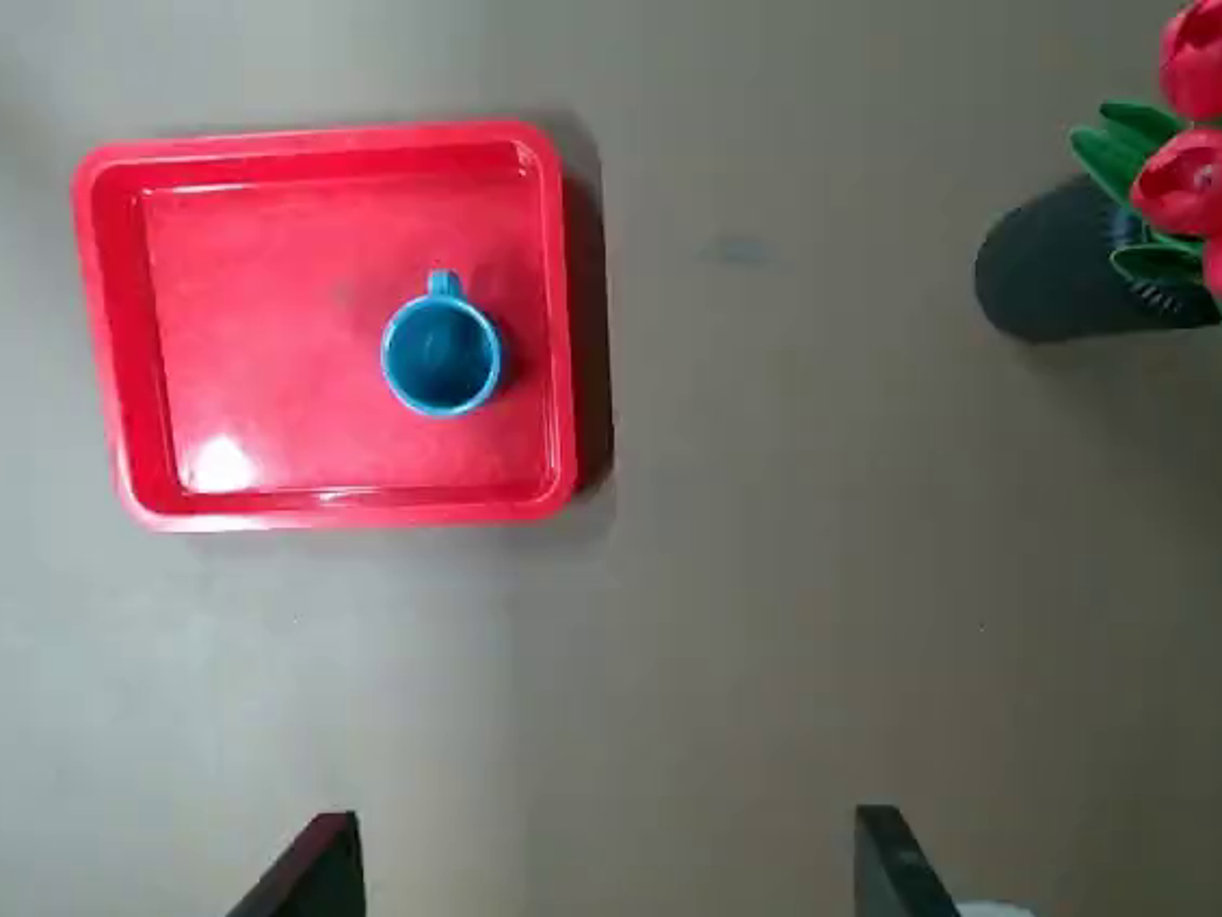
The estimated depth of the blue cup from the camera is 585 mm.
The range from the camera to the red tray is 588 mm.
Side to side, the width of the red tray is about 327 mm.
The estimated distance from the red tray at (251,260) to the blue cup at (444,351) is 152 mm.
